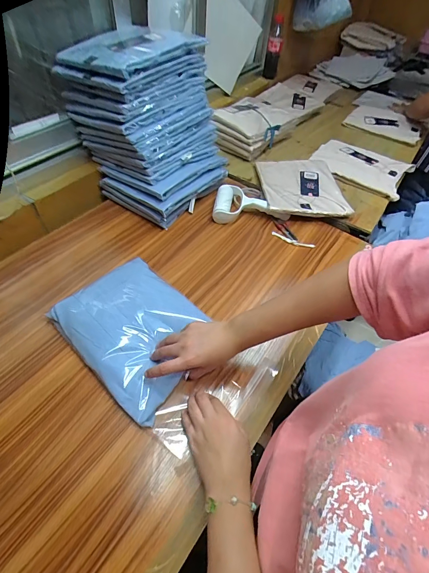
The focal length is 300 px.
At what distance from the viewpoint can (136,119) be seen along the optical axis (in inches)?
24.00

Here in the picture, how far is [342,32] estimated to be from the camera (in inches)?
60.24

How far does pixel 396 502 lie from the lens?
0.562 feet

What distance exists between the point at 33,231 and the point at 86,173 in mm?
190

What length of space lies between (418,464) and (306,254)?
561mm

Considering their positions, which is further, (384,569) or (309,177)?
(309,177)

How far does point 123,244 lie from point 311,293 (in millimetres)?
457

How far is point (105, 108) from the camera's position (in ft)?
1.994

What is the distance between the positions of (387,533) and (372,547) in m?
0.011

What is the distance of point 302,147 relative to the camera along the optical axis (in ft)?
3.468

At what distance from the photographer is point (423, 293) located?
289mm

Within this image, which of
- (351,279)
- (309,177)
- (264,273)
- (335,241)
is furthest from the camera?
(309,177)

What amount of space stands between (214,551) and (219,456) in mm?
90

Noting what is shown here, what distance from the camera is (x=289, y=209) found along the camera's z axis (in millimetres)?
735

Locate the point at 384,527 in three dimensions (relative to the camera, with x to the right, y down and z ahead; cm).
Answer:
(9.4, 13.3, 16.5)

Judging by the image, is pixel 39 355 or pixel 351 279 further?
pixel 39 355

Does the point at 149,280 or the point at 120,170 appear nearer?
the point at 149,280

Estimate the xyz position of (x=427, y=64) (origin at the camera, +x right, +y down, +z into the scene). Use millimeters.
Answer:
(1119, -1168, 1577)

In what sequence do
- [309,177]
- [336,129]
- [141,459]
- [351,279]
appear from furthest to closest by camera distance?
[336,129] → [309,177] → [141,459] → [351,279]

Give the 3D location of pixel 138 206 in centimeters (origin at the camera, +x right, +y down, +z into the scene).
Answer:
(-18.2, -19.3, 72.1)

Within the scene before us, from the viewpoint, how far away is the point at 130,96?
0.576m

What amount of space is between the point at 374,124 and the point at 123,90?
101.7 cm

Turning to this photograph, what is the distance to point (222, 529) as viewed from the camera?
30.8 centimetres
